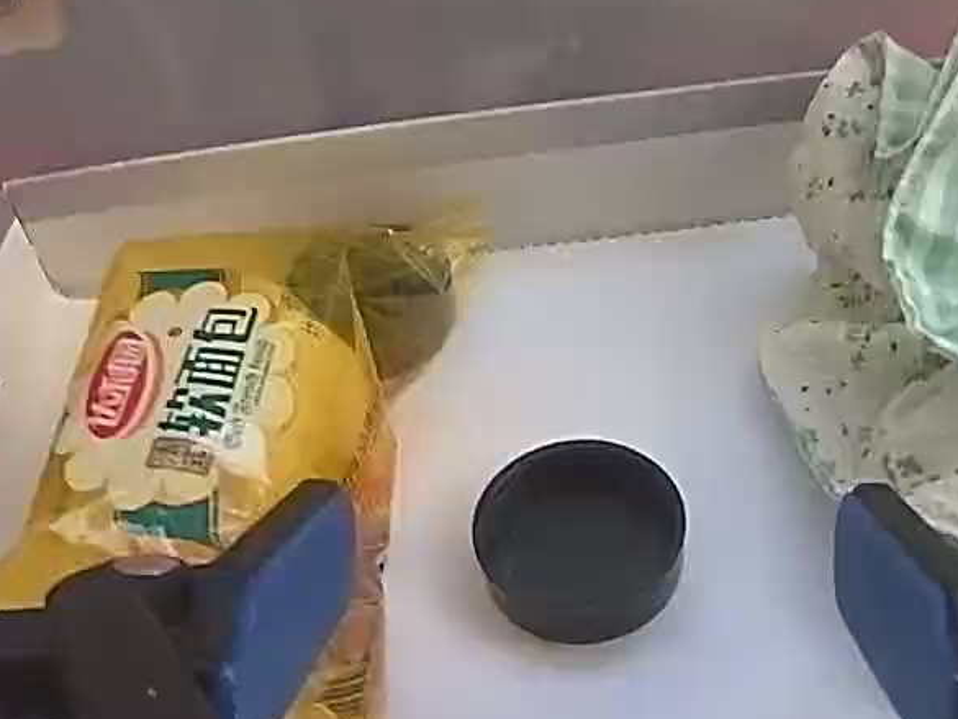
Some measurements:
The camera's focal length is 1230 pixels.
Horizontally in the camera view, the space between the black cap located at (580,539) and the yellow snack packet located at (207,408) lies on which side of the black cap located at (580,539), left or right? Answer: Left.
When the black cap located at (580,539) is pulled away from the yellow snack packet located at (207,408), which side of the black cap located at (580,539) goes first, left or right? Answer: Right.
